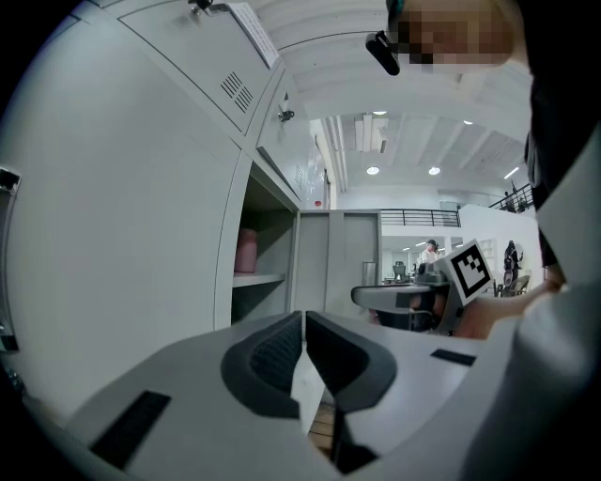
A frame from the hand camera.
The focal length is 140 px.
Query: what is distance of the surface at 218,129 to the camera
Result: About 5.8 inches from the camera.
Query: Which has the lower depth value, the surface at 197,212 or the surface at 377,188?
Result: The closer one is the surface at 197,212.
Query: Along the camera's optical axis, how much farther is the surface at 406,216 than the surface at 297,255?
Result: Depth difference is 194.8 inches.
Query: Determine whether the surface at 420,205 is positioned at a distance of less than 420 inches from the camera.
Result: yes
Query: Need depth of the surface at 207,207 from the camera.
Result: Its depth is about 5.9 inches.
